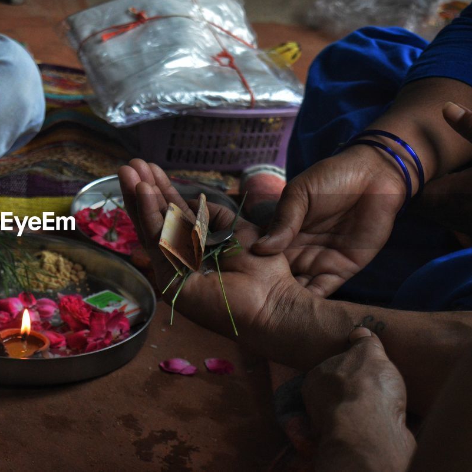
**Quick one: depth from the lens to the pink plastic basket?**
About 5.5 ft.

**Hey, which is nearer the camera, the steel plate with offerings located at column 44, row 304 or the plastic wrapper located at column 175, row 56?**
The steel plate with offerings.

